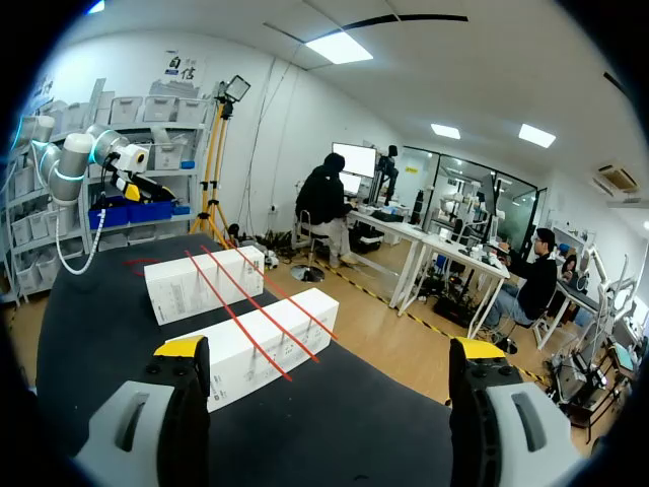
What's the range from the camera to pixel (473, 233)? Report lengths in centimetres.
246cm
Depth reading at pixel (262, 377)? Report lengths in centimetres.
27cm
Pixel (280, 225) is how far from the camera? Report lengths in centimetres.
327cm
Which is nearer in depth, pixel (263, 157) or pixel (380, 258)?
Pixel (263, 157)
